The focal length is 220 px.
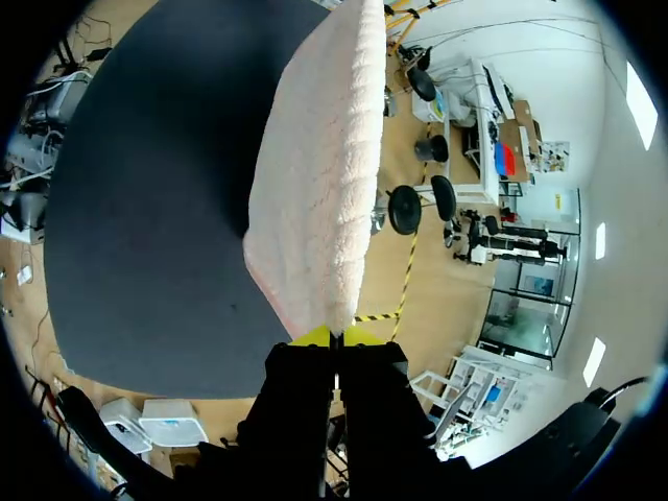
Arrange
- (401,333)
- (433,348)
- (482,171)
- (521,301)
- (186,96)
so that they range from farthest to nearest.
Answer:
(521,301) > (433,348) > (401,333) > (482,171) > (186,96)

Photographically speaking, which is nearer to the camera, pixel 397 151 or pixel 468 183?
pixel 397 151

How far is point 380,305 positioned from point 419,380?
1413 mm

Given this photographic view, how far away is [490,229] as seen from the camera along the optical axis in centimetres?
196.0

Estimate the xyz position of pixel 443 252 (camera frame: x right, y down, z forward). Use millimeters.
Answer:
(1127, 44, 2202)

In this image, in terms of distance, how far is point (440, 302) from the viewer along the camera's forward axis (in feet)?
7.585

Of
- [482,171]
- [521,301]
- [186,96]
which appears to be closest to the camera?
[186,96]

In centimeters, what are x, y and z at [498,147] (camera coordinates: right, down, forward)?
(129.8, -81.7, 130.6)

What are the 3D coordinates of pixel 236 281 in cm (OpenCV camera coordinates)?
(-20.2, 6.5, 39.6)

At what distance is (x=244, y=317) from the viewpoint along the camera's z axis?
410mm

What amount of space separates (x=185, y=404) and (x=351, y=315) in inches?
64.07

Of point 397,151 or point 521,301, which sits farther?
point 521,301

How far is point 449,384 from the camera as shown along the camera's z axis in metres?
2.154

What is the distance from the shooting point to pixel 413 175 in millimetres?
1767

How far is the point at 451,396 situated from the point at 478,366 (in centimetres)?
80.7

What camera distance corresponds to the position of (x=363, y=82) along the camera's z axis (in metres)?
0.089

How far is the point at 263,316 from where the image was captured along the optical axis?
17.10 inches

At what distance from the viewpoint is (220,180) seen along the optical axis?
0.355m

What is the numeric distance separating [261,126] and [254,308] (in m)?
0.376

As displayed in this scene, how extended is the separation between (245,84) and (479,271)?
3.724 meters

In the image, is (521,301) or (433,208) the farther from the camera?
(521,301)

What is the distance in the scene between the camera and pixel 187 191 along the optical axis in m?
0.320

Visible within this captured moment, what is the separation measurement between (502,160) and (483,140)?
24.0cm
